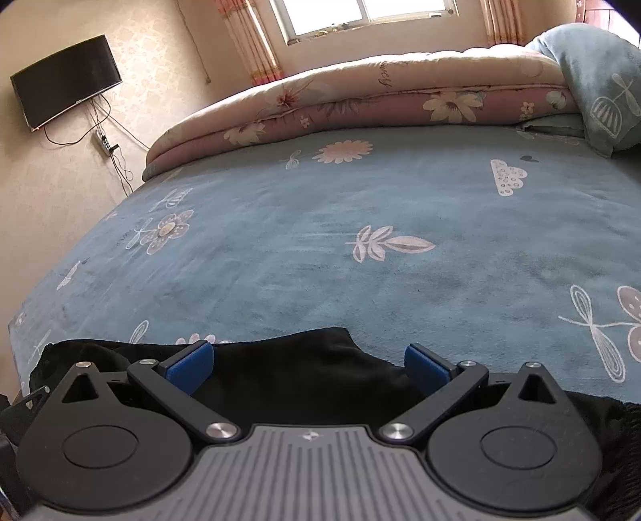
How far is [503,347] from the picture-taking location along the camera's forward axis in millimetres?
234

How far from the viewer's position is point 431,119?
65.9 centimetres

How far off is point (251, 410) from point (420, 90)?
809 mm

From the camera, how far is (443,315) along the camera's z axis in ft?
0.928

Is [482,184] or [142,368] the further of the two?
[482,184]

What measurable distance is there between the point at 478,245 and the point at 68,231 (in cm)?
186.5

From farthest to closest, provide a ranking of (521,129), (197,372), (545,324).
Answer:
(521,129) → (545,324) → (197,372)

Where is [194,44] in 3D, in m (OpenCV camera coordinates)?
(-1.047, -2.022, 1.861)

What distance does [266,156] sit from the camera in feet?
2.710

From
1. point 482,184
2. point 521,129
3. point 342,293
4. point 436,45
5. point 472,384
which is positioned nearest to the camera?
point 472,384

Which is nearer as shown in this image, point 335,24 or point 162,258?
point 162,258

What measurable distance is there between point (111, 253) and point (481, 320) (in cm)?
85.3

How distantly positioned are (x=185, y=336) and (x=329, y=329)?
8.18 inches

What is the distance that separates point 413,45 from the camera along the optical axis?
5.086ft

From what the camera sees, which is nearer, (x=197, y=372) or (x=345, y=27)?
(x=197, y=372)

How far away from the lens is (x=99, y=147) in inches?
53.72

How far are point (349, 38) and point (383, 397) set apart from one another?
237.4cm

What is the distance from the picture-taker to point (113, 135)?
143.5cm

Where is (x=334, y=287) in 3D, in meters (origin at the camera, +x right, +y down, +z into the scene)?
(0.024, 0.014, 0.361)

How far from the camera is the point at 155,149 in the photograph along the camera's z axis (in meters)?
1.185

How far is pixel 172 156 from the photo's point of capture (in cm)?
112.8

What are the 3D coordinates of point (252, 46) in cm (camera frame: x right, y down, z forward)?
(-51.2, -187.1, 186.8)

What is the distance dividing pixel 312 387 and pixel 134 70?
2.346 m
